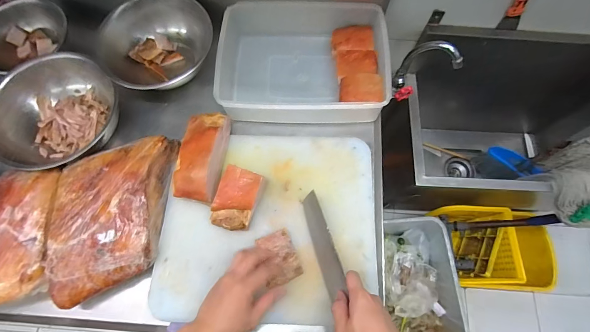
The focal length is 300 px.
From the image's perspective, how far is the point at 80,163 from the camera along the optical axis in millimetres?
569

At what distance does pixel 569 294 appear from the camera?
127.3 cm

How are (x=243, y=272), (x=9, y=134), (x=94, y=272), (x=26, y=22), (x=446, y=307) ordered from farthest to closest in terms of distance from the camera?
(x=446, y=307), (x=26, y=22), (x=9, y=134), (x=94, y=272), (x=243, y=272)

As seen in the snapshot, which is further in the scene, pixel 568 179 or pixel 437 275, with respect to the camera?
pixel 437 275

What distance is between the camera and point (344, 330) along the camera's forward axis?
40.7 centimetres

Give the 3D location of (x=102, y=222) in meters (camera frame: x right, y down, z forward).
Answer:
(-0.327, 0.096, 0.524)

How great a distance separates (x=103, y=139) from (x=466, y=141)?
3.952ft

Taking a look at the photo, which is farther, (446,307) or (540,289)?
(540,289)

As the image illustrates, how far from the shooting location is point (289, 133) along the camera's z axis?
66.2 centimetres

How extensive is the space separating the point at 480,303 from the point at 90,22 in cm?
167.8

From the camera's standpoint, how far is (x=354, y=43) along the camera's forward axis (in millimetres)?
653

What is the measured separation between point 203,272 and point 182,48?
0.502 metres

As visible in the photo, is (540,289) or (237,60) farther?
(540,289)

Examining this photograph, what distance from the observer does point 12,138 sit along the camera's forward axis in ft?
2.040

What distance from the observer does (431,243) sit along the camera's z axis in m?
0.979

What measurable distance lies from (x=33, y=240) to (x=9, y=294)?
89 mm

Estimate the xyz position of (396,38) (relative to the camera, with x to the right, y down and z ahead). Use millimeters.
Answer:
(276, -347, 803)

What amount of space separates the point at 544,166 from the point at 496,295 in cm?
63.9

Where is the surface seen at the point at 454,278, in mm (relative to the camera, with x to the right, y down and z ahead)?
(474, 333, 888)

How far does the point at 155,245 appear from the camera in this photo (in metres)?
0.539

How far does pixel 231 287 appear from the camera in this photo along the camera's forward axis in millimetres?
443

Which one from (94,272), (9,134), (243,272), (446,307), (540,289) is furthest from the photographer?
(540,289)

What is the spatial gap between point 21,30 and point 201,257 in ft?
2.179
